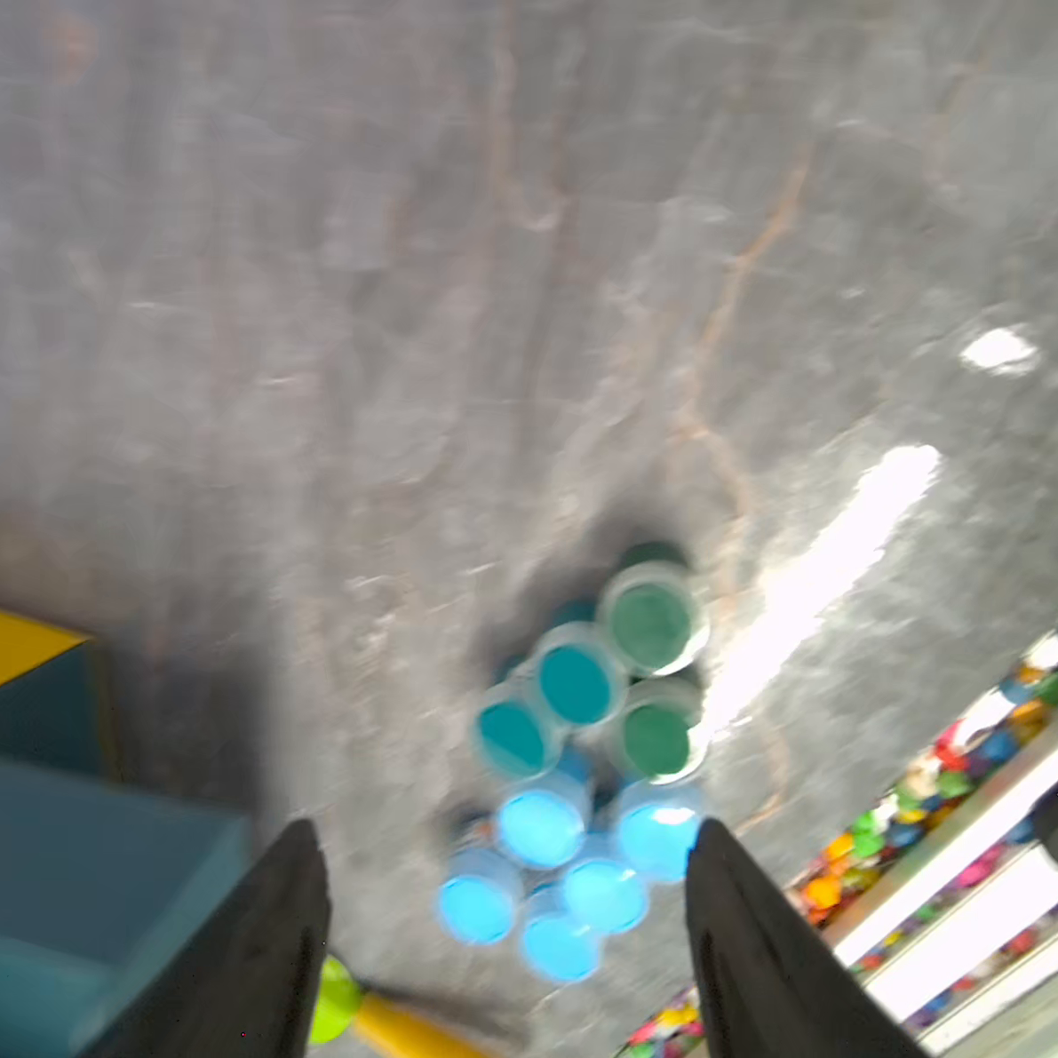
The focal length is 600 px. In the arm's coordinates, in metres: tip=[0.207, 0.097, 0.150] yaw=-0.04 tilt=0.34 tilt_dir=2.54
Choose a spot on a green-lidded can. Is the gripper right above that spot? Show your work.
Green-lidded can: at (651, 616)
Going straight down, the gripper lands at: (608, 557)
Offset right in the image ≈ 0.018 m
Offset up in the image ≈ -0.005 m
Image right, in the arm's axes = (cos(yaw), sin(yaw)) = (cos(-0.04), sin(-0.04)) = (0.999, -0.040)
Image up, in the arm's axes = (-sin(yaw), cos(yaw)) = (0.040, 0.999)
Move = offset right × image right + offset up × image up = 0.018 × (0.999, -0.040) + (-0.005) × (0.040, 0.999) = (0.018, -0.006) m
Goal = tip + move = (0.207, 0.097) + (0.018, -0.006) = (0.225, 0.091) m
Distance to move = √(0.018² + (-0.006)²) = 0.019 m
Lined up (within 0.02 m)? 0.019 < 0.02, so yes
